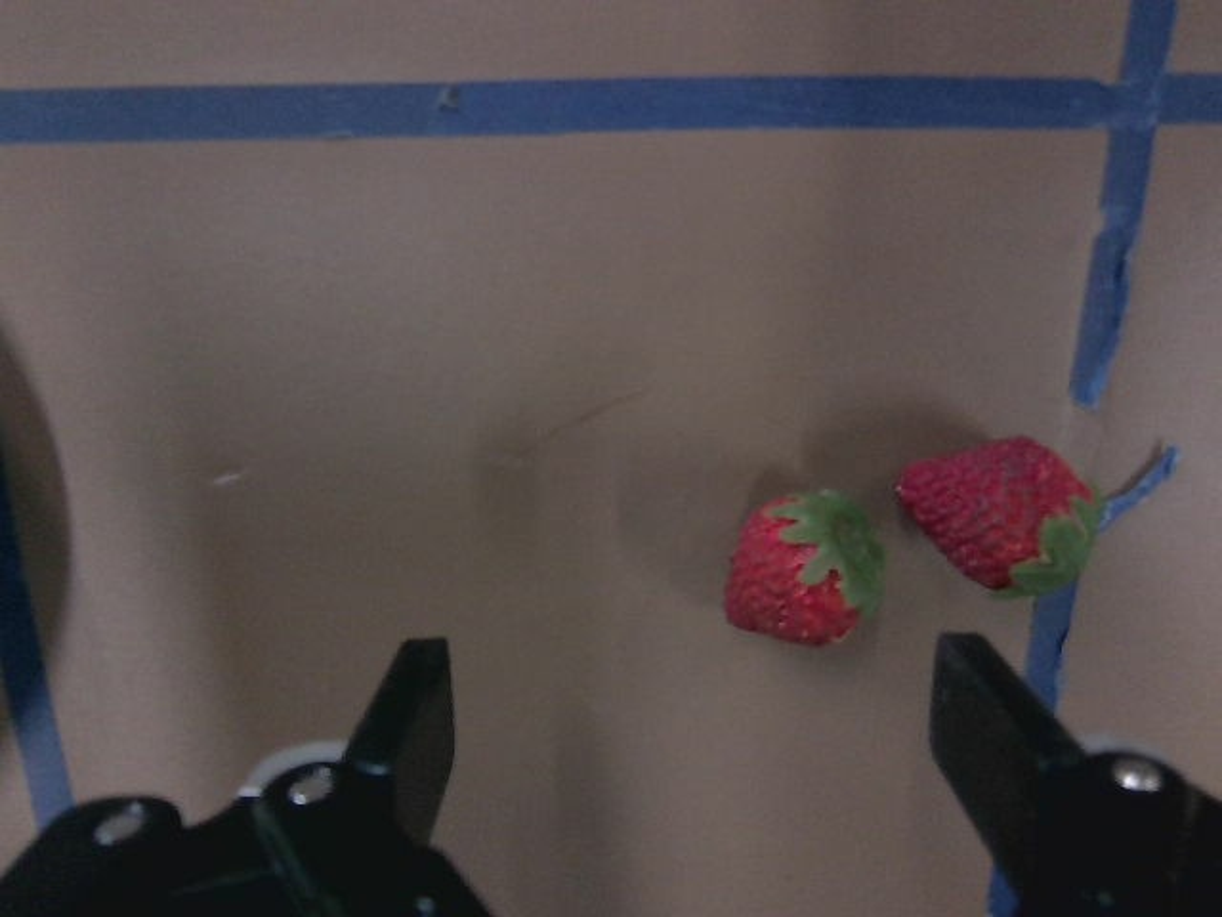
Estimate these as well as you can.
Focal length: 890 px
Distance of the strawberry at (804, 583) from the lens? 174 mm
would the strawberry at (804, 583) be more than 10 mm across yes
